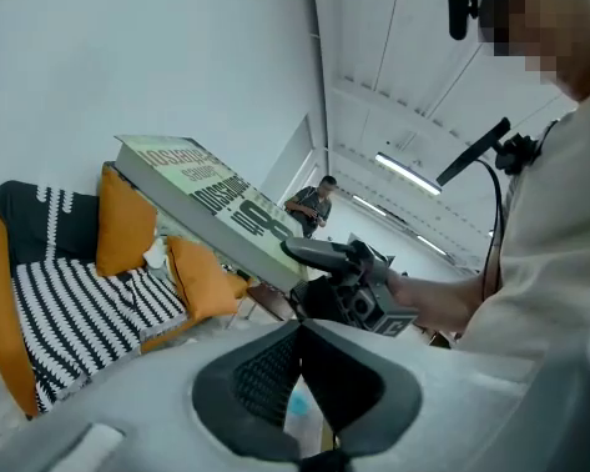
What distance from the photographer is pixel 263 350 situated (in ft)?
0.251

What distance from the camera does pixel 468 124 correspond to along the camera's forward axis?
4.672 feet

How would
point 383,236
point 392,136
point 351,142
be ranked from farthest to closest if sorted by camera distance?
point 383,236
point 351,142
point 392,136

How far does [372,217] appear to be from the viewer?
494.3 centimetres

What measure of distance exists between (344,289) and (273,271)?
10.9 centimetres

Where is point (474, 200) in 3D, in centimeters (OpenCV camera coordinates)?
(304.6, -58.9, 239.1)

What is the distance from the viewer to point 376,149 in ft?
10.259

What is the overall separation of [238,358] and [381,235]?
5306mm

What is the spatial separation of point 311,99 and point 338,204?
10.630 feet

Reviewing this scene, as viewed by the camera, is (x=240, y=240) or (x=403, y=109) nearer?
(x=240, y=240)

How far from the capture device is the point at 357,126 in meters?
2.838

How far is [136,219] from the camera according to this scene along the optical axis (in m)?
0.760

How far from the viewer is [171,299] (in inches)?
32.46

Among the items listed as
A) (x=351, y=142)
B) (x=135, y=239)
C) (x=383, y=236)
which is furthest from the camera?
(x=383, y=236)

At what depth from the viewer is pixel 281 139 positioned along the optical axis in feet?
6.760

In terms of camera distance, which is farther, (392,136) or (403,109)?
(392,136)

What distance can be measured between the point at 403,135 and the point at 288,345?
3.172 meters

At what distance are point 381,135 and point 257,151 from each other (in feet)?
7.050

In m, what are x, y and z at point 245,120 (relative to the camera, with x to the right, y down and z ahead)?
(-0.411, -0.925, 1.350)

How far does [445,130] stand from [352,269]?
2709 millimetres

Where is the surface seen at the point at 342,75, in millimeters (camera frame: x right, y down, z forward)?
(591, -2089, 1939)

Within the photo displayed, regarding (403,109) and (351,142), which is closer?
(403,109)

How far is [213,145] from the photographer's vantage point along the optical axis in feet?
4.011
